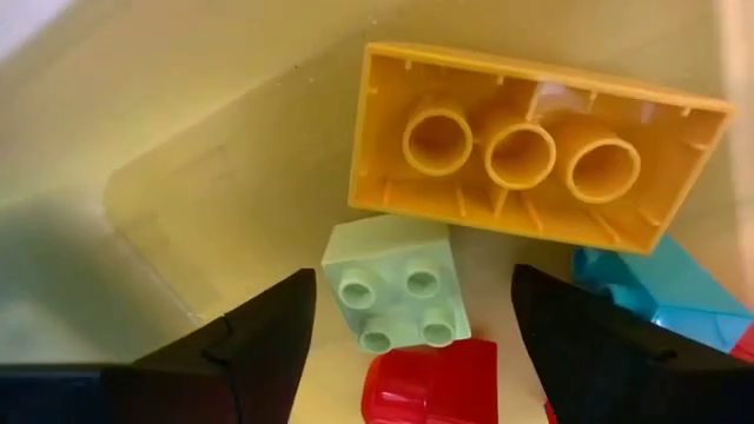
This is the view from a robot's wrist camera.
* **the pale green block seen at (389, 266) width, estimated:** 0.030 meters
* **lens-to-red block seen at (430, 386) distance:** 0.113 meters
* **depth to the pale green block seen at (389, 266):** 0.094 meters
